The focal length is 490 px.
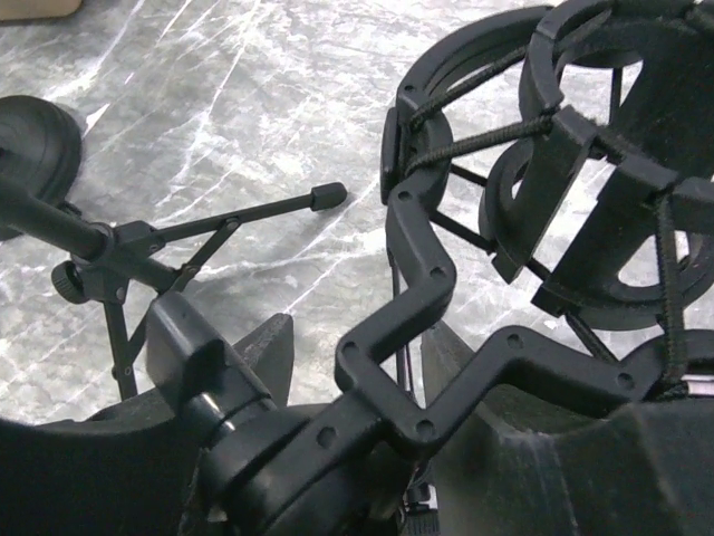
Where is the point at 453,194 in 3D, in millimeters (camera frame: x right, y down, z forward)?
(55, -42, 275)

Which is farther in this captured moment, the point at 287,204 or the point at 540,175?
the point at 287,204

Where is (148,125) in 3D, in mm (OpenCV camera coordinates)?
(-145, -99, 340)

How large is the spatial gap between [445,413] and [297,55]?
0.31 m

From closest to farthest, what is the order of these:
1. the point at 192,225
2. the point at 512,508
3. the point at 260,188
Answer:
the point at 512,508
the point at 192,225
the point at 260,188

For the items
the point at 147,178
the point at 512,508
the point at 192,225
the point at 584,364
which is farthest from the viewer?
the point at 147,178

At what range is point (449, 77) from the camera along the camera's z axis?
0.360ft

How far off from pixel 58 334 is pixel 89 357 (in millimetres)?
29

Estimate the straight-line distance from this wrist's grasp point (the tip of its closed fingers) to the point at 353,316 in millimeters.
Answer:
115

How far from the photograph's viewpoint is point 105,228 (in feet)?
0.74

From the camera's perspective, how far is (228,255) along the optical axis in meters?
0.29

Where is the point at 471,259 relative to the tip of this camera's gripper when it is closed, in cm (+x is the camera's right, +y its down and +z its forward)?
(6.3, -2.3, 11.2)

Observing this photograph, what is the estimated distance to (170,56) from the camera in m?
0.36

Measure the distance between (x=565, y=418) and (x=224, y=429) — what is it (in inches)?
2.10

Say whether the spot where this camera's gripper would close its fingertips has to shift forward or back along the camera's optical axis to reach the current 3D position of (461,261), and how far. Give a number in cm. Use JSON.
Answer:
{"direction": "forward", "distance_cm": 11.3}

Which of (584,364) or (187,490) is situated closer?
(187,490)

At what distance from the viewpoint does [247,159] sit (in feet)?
1.03

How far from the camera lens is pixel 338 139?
0.994 ft

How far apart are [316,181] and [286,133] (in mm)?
43

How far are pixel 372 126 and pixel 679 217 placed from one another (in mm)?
234

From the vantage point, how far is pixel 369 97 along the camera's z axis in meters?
0.31

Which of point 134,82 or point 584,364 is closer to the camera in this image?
point 584,364

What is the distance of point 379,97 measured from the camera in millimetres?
306

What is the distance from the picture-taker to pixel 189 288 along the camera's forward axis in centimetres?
29.2

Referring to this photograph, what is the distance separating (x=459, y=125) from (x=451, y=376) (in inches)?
8.91

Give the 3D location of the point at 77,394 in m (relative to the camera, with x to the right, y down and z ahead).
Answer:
(-0.163, 0.074, 0.286)

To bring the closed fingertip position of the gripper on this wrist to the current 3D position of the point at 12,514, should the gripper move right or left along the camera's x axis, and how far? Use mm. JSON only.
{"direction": "left", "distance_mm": 27}
